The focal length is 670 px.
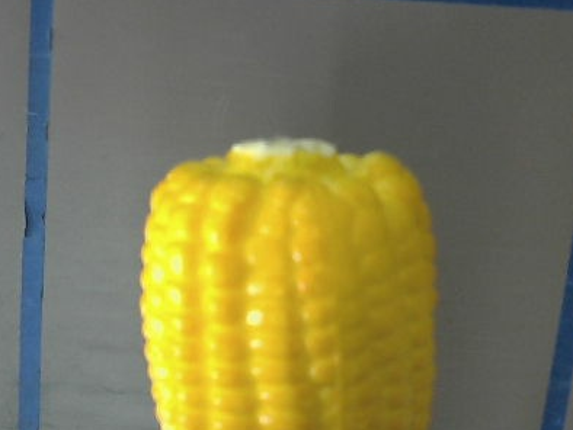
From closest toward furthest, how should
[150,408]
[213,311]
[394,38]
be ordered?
[213,311]
[394,38]
[150,408]

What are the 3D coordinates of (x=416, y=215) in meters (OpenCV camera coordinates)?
(0.021, 0.000, 0.112)

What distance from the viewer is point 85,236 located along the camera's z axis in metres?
0.297

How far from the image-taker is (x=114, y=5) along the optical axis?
28.1 centimetres

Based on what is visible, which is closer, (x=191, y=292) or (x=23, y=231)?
(x=191, y=292)

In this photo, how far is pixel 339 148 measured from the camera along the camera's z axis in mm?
290

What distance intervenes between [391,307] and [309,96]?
0.190 meters

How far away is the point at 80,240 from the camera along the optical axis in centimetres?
29.7

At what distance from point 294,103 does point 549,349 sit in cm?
15.4

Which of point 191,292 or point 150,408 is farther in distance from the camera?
point 150,408

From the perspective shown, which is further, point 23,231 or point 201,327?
point 23,231

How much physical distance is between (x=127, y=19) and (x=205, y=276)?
211 mm

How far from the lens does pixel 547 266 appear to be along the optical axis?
0.976 ft

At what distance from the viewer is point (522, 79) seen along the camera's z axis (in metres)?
0.286

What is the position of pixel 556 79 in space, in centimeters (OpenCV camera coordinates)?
(11.0, -5.5, 28.6)

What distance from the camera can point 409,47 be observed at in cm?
28.4

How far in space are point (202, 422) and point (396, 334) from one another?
0.111 ft

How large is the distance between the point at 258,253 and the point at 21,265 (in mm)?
231

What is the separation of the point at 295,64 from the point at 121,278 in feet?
0.399

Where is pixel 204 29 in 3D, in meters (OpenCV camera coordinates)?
(-0.035, -0.078, 0.283)

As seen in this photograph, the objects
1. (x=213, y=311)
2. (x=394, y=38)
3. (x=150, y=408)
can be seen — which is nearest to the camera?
(x=213, y=311)

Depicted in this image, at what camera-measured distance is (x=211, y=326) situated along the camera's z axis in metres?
0.101

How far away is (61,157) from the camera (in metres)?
0.291
